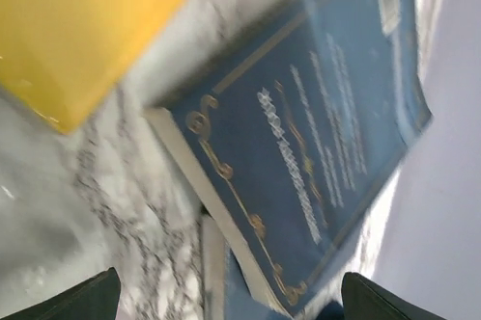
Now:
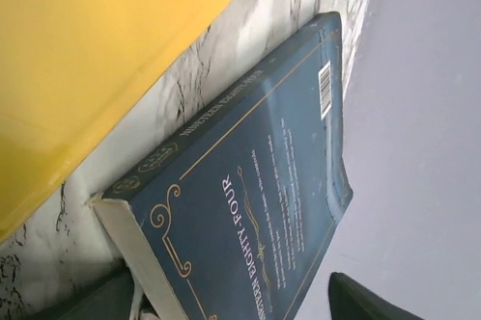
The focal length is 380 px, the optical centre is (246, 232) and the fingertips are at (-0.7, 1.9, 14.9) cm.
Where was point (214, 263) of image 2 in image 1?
[254, 169]
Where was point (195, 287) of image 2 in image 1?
[236, 188]
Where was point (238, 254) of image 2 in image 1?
[280, 164]
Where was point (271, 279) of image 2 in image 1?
[323, 194]
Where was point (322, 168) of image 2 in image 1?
[387, 87]
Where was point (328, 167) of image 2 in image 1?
[397, 86]
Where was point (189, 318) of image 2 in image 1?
[231, 214]
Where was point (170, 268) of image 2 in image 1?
[209, 168]
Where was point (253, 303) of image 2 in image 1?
[301, 213]
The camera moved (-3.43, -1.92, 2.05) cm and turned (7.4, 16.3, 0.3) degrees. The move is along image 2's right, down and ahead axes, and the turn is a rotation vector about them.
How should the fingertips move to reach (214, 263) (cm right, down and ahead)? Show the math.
Match in image 1: (254, 169)
Lens distortion: small
Without the rotation = (254, 169) rotated by (-7.4, -16.3, -0.3) degrees = (144, 218)
Shift in x = 144 - 214 = -70 px
Pixels from centre = 144 - 246 = -102 px
Depth = (focal length × move right - pixels from centre × move ahead) / shift = (380 × (-3.43) - (-102) × 2.05) / (-70) = (-1303.4 - (-209.1)) / (-70) = -1094.3 / (-70) = 15.6 cm
Right of the camera = (x - centre x) × depth / focal length = (214 - 246) × 15.6 / 380 = -1.3 cm
Down from the camera = (y - centre y) × depth / focal length = (263 - 232) × 15.6 / 380 = 1.3 cm
Offset = (right, down, depth) - fingertips = (-1.3, 1.3, 15.6) - (-0.7, 1.9, 14.9) = (-0.6, -0.6, 0.7) cm
Between the fingers? maybe
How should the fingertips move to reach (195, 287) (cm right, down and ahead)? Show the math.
Match in image 1: (236, 188)
Lens distortion: small
Without the rotation = (236, 188) rotated by (-7.4, -16.3, -0.3) degrees = (124, 237)
Shift in x = 124 - 195 = -71 px
Pixels from centre = 124 - 246 = -122 px
Depth = (focal length × move right - pixels from centre × move ahead) / shift = (380 × (-3.43) - (-122) × 2.05) / (-71) = (-1303.4 - (-250.1)) / (-71) = -1053.3 / (-71) = 14.8 cm
Right of the camera = (x - centre x) × depth / focal length = (195 - 246) × 14.8 / 380 = -2.0 cm
Down from the camera = (y - centre y) × depth / focal length = (287 - 232) × 14.8 / 380 = 2.1 cm
Offset = (right, down, depth) - fingertips = (-2.0, 2.1, 14.8) - (-0.7, 1.9, 14.9) = (-1.3, 0.2, -0.1) cm
Between the fingers? yes
